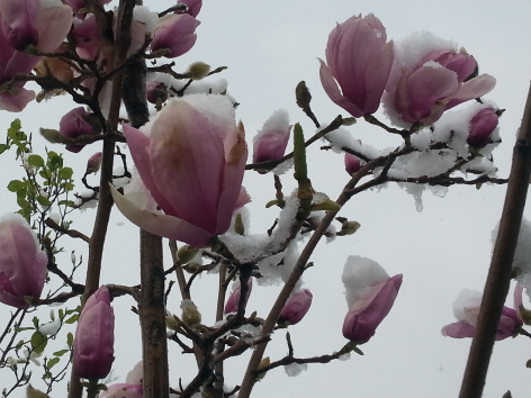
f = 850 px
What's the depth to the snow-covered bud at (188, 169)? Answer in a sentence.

The distance between the lens and the snow-covered bud at (188, 169) is 0.443 m.

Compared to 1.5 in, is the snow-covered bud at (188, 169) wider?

Yes

